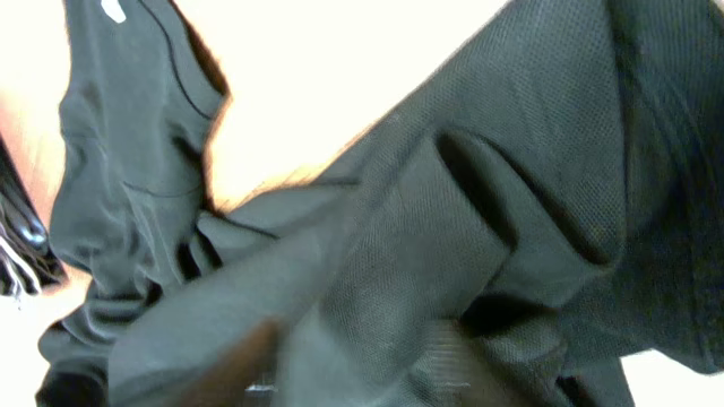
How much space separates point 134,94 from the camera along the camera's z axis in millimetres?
219

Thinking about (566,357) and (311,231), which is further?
(311,231)

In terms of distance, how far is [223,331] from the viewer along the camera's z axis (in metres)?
0.222

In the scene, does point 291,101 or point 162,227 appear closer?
point 291,101

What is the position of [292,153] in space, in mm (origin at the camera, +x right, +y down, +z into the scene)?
(-32, -24, 178)

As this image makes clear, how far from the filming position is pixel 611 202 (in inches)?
3.80

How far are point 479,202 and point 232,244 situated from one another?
15.2 centimetres

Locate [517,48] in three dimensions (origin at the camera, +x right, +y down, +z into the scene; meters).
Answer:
(0.042, -0.040, 0.096)

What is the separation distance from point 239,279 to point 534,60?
6.85 inches

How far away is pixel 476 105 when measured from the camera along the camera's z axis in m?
0.108

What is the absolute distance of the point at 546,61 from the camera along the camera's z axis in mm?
93

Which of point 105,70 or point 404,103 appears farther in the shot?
point 105,70

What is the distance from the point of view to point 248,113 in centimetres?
18.8

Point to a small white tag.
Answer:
(111, 9)

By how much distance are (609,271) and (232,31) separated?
0.599ft

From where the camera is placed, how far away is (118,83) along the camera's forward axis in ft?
0.736

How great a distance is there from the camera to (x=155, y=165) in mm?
215

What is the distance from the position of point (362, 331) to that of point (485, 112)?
7.9 cm

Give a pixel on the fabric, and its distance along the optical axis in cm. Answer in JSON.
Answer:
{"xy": [454, 226], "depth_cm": 10.7}
